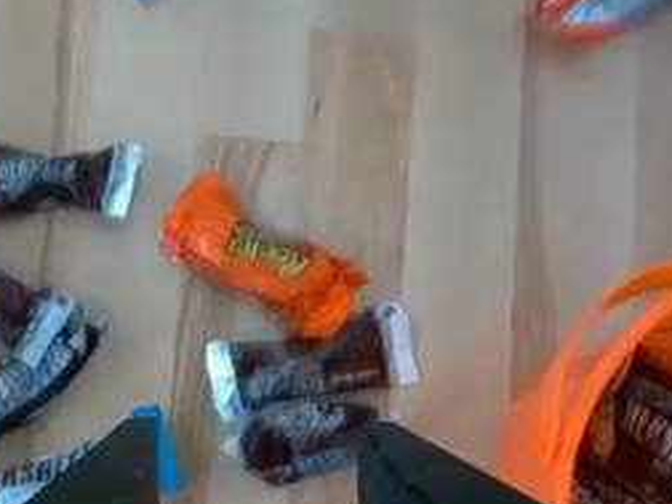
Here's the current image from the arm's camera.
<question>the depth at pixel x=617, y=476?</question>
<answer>33cm</answer>
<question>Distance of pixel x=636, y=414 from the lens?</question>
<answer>33cm</answer>
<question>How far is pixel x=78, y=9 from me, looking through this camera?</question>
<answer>35cm</answer>
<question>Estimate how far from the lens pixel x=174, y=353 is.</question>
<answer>33cm</answer>
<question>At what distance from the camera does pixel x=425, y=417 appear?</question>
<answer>34cm</answer>
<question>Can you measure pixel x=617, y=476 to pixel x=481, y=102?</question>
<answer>15cm</answer>
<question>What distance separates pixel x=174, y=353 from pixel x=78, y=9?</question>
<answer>15cm</answer>
